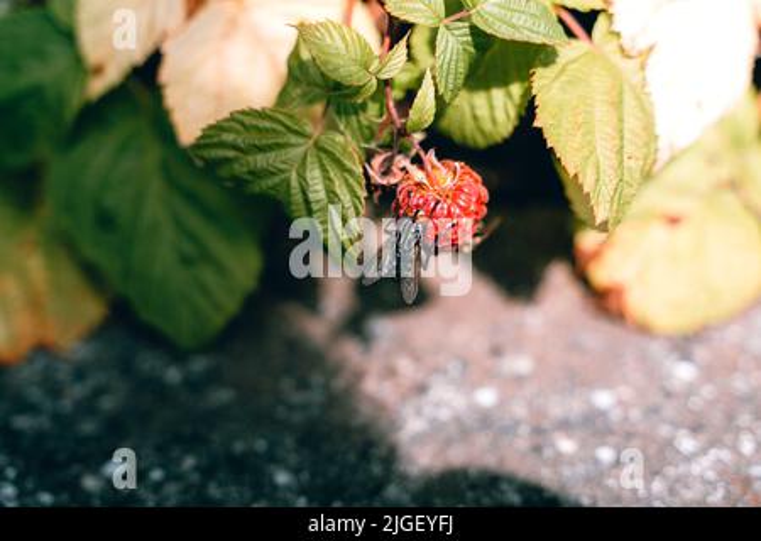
depth of the red raspberry at (x=443, y=200) (inches): 9
direct distance the green leaf at (x=154, y=220)–the yellowing leaf at (x=423, y=105) (inches): 4
measured depth of the green leaf at (x=154, y=220) (inches): 12
farther from lens, the spot at (x=146, y=355) or the yellowing leaf at (x=423, y=105): spot at (x=146, y=355)
depth to the spot at (x=227, y=154) (inches): 9
depth reading for the spot at (x=200, y=267) (inches): 12
depth at the spot at (x=694, y=88) (inches): 10
the spot at (x=146, y=355) to the red raspberry at (x=443, y=200) dist (inches): 4
